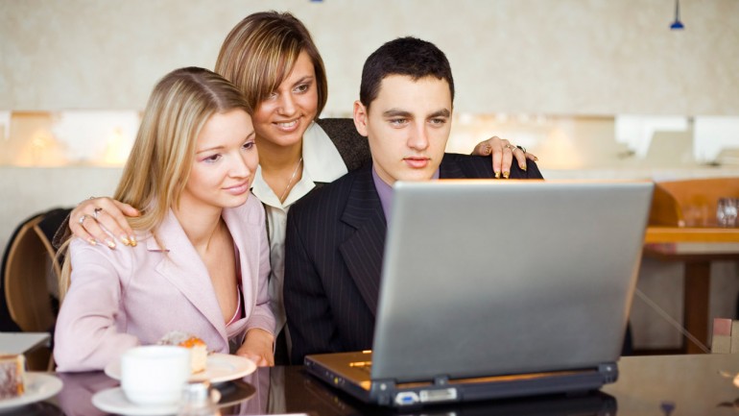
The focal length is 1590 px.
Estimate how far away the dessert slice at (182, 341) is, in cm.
204.7
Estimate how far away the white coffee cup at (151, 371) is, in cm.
188.5
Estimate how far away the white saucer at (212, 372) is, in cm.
205.1
